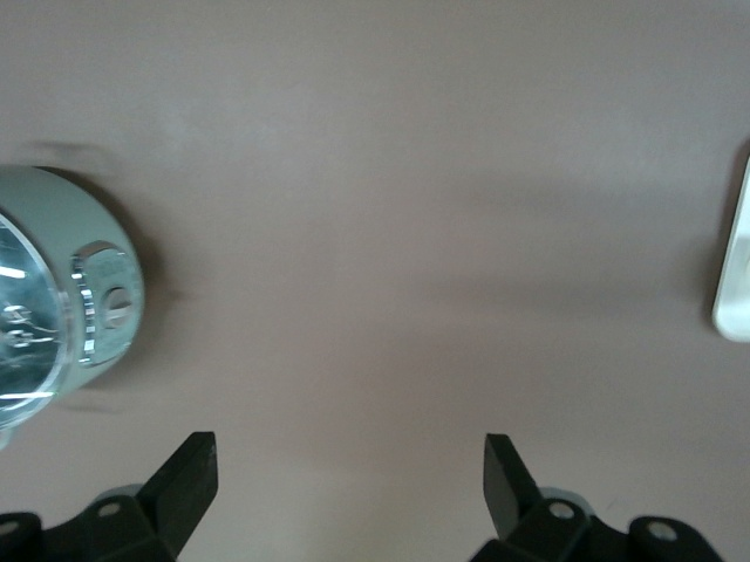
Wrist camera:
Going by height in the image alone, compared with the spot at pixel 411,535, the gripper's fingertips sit higher.
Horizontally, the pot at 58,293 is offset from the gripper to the left.
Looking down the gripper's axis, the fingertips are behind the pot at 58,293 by 223 mm.
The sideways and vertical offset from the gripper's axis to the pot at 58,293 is 264 mm left and 37 mm up.
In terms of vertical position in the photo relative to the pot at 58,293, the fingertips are further down.
